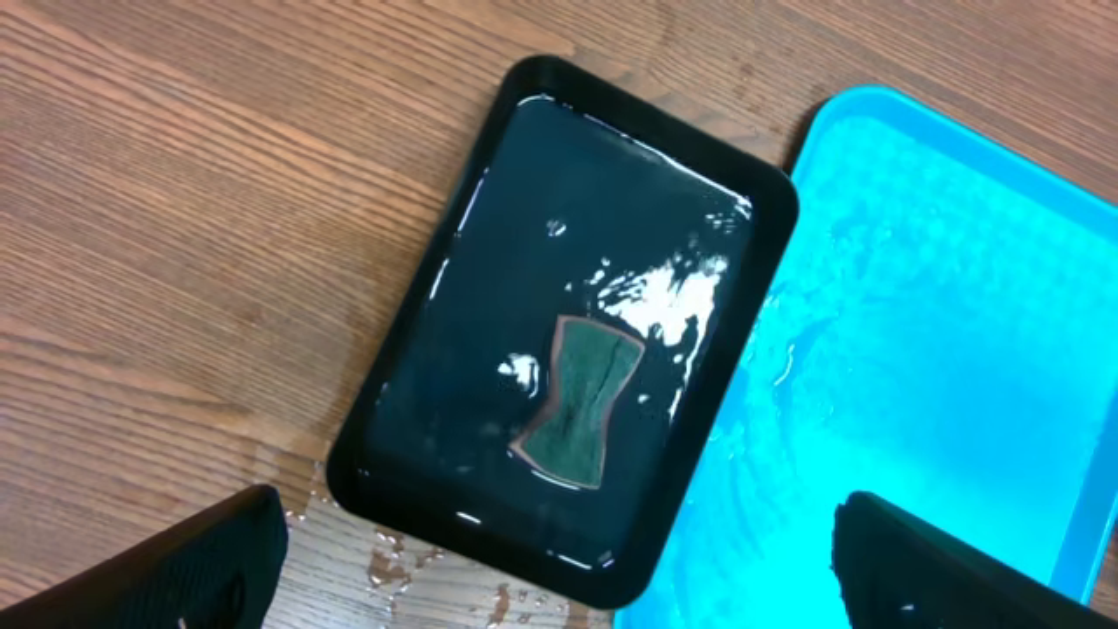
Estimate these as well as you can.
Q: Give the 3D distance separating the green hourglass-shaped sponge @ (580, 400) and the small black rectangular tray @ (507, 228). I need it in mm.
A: 113 mm or so.
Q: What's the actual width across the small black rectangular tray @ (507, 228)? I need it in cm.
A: 19 cm, roughly.
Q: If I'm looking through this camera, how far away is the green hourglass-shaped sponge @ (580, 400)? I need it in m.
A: 0.33 m from the camera.
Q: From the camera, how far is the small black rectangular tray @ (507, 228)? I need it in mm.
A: Close to 345 mm.
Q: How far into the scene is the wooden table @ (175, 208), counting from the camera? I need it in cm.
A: About 32 cm from the camera.
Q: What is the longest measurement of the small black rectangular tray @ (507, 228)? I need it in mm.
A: 282 mm, roughly.
